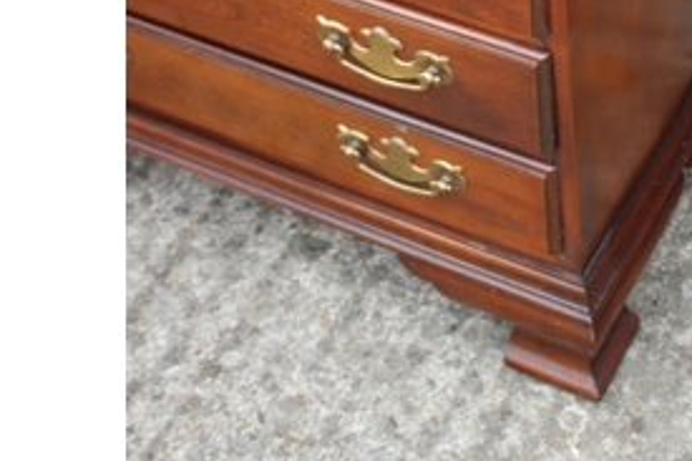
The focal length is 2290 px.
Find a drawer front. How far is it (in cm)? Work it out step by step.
Position in the image: (343, 139)
Opposite edges: (132, 59), (554, 225)
Size in pixels = sqrt((554 - 132)^2 + (225 - 59)^2) = 453 px
Actual size: about 40.4 cm
Depth = focal length * actual size / size in pixels = 2290 * 40.4 / 453 = 204.2 cm
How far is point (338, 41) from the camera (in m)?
1.937
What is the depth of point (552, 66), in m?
1.845
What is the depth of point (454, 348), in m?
2.126
